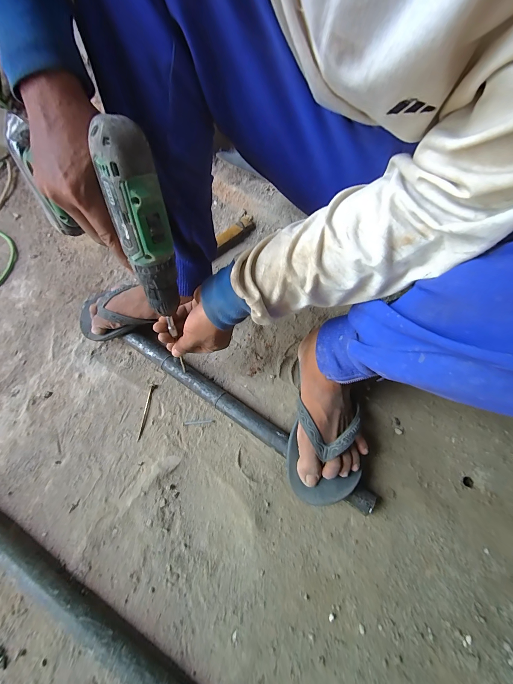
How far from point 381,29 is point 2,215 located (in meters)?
0.915

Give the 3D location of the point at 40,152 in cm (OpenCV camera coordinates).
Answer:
(-19.8, -17.4, 25.1)

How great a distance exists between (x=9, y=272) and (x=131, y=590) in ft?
2.192

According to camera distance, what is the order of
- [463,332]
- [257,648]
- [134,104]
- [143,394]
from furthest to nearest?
[143,394]
[257,648]
[134,104]
[463,332]

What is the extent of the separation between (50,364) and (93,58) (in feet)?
1.519

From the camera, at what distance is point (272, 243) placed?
0.305 meters

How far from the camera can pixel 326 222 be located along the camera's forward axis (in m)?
0.263

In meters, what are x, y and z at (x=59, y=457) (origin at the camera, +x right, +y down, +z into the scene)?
(-0.317, 0.186, 0.443)

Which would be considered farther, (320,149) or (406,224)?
(320,149)

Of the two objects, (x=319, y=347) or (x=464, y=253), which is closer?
(x=464, y=253)

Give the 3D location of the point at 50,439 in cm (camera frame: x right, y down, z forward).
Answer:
(-33.9, 16.1, 45.4)

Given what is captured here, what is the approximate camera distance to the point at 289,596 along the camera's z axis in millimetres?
349

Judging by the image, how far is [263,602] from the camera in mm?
348

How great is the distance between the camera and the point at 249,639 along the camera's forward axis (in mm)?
333

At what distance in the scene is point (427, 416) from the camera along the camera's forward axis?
0.438 m

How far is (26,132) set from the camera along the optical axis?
306 millimetres

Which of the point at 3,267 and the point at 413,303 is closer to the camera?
the point at 413,303

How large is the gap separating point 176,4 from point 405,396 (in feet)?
1.793

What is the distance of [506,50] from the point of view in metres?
0.130

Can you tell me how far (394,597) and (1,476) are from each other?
1.934 ft

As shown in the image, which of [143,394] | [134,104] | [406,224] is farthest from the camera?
[143,394]

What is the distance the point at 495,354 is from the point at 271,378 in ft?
1.078

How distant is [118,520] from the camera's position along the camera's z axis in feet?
1.299
